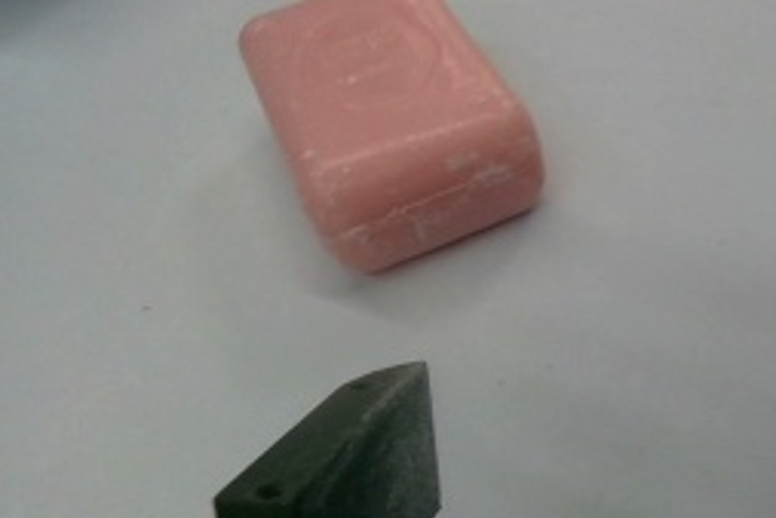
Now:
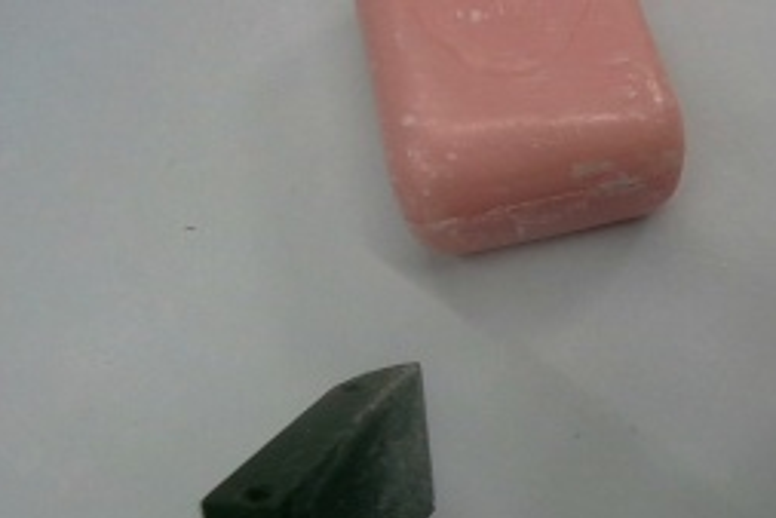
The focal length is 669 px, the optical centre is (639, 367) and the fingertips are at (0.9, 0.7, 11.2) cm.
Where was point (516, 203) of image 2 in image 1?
[409, 203]
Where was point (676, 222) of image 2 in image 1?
[555, 211]
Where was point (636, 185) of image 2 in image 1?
[506, 174]
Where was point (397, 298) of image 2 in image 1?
[330, 319]
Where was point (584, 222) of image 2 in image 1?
[475, 221]
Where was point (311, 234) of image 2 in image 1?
[250, 289]
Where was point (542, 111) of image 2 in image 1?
[414, 127]
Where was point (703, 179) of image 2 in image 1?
[571, 177]
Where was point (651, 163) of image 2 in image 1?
[511, 150]
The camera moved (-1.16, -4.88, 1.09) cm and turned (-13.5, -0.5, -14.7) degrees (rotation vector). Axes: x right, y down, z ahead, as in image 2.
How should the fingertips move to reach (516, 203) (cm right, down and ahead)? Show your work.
Match in image 1: (409, 203)
Lens distortion: small
Corrected for the turn = (409, 203) rotated by (13.5, 0.5, 14.7) degrees = (468, -36)
Shift in y = -36 − 203 = -239 px
Pixels from centre = -36 − 367 = -403 px
Depth = (focal length × move down − pixels from centre × move ahead) / shift = (669 × (-4.88) − (-403) × 1.09) / (-239) = (-3264.72 − (-439.27)) / (-239) = -2825.45 / (-239) = 11.8 cm
Right of the camera = (x − centre x) × depth / focal length = (516 − 639) × 11.8 / 669 = -2.2 cm
Down from the camera = (y − centre y) × depth / focal length = (203 − 367) × 11.8 / 669 = -2.9 cm
Offset = (right, down, depth) − fingertips = (-2.2, -2.9, 11.8) − (0.9, 0.7, 11.2) = (-3.1, -3.6, 0.6) cm
Between the fingers? no
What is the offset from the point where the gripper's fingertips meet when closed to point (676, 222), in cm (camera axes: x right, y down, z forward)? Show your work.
Match in image 1: (555, 211)
Lens distortion: small
Corrected for the turn = (555, 211) rotated by (13.5, 0.5, 14.7) degrees = (621, 16)
Shift in y = 16 − 222 = -206 px
Pixels from centre = 16 − 367 = -351 px
Depth = (focal length × move down − pixels from centre × move ahead) / shift = (669 × (-4.88) − (-351) × 1.09) / (-206) = (-3264.72 − (-382.59)) / (-206) = -2882.13 / (-206) = 14.0 cm
Right of the camera = (x − centre x) × depth / focal length = (676 − 639) × 14.0 / 669 = 0.8 cm
Down from the camera = (y − centre y) × depth / focal length = (222 − 367) × 14.0 / 669 = -3.0 cm
Offset = (right, down, depth) − fingertips = (0.8, -3.0, 14.0) − (0.9, 0.7, 11.2) = (-0.1, -3.7, 2.8) cm
Between the fingers? no
